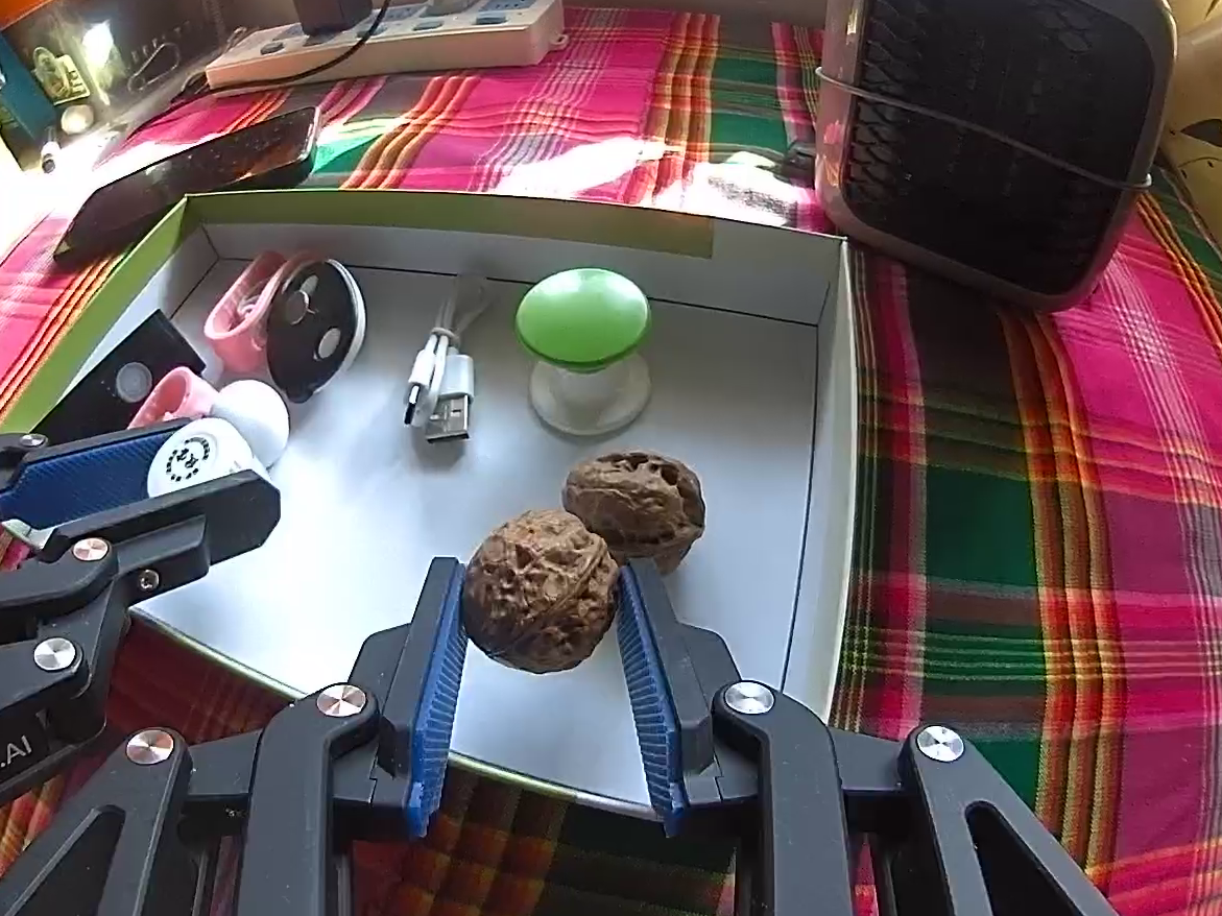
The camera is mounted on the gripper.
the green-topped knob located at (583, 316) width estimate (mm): 32
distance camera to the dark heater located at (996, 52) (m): 0.123
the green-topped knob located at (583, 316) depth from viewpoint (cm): 15.2
